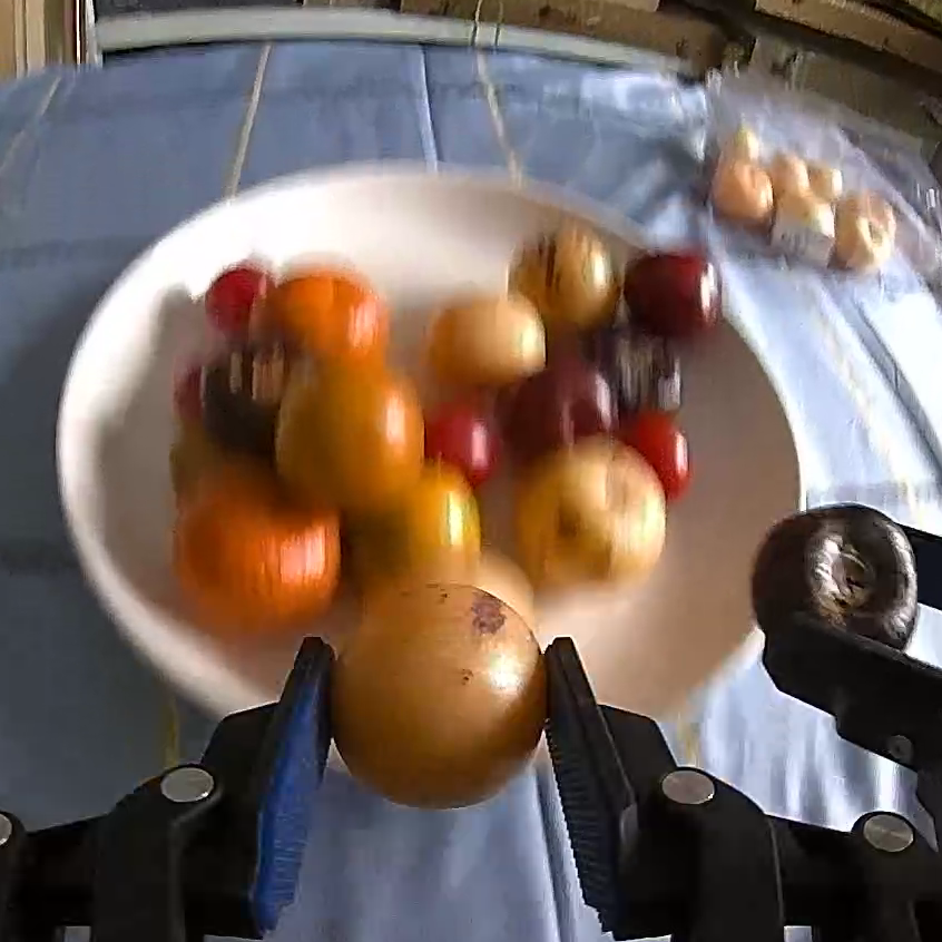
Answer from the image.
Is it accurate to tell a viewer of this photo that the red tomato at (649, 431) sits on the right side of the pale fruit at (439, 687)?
Yes
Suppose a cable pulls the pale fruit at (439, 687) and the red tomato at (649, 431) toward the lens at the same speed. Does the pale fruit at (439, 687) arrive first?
Yes
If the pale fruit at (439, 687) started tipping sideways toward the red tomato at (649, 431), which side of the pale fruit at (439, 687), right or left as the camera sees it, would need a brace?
Right
